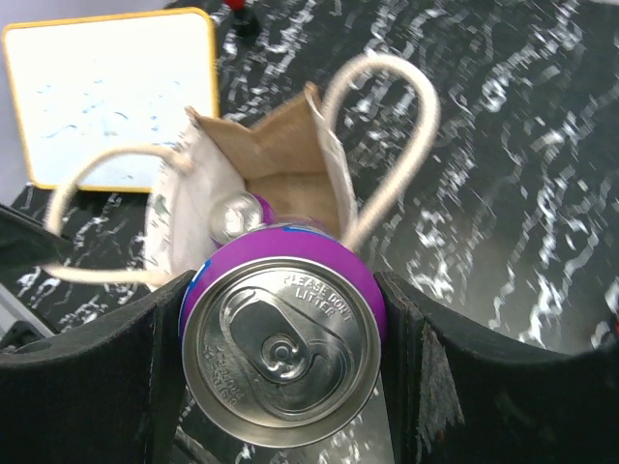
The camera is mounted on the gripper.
### What distance separates the point at (70, 205) from the camera? Round it.
55 cm

### Compute the depth of the point at (470, 232) in camera coordinates. Round it.
42 cm

### Looking at this photo, what's the depth of the point at (582, 293)? Round it.
37 cm

### Please compare the point at (285, 14) and the point at (556, 234) and say which is nearer to the camera.
the point at (556, 234)

